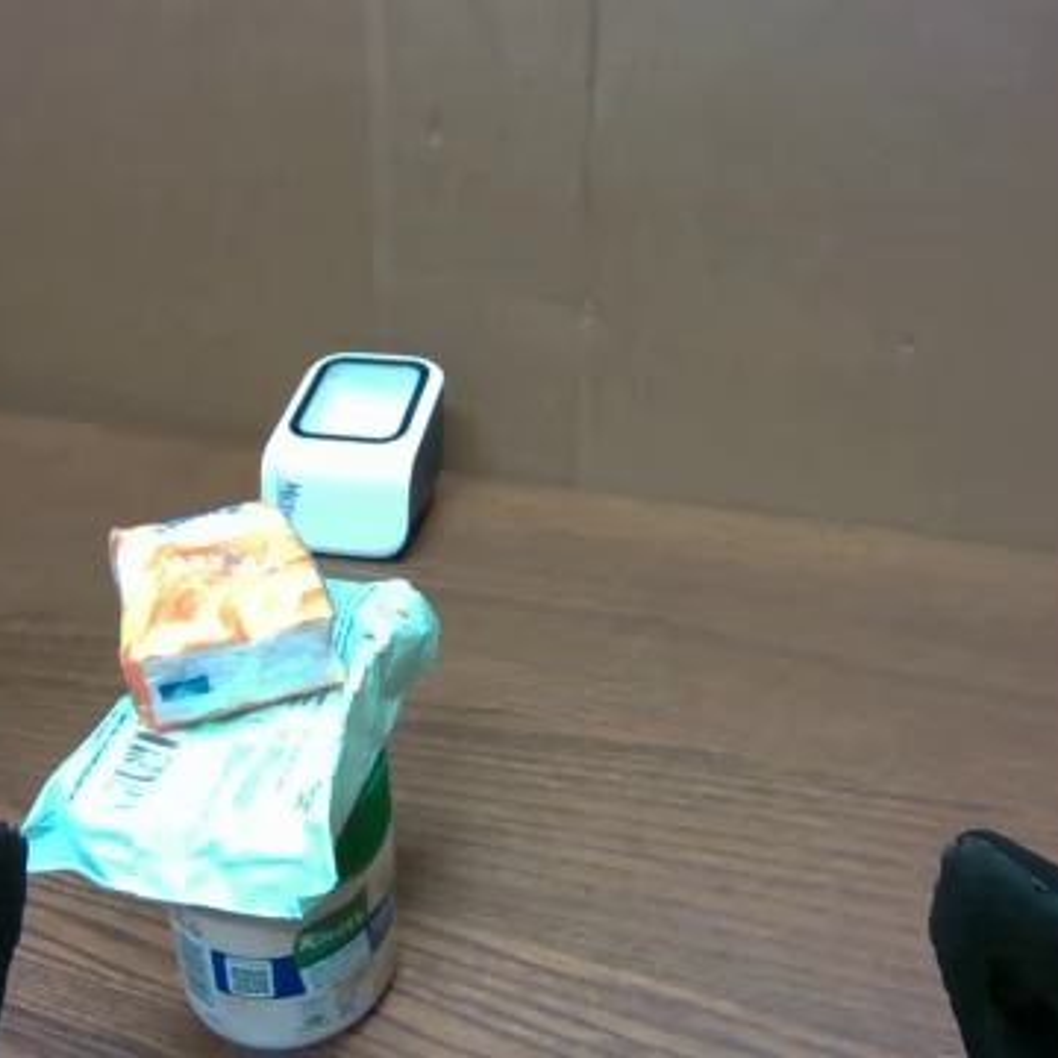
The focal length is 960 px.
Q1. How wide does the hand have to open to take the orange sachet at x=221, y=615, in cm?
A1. 5.2 centimeters

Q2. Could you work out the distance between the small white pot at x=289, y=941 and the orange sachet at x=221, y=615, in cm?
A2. 8.9 centimeters

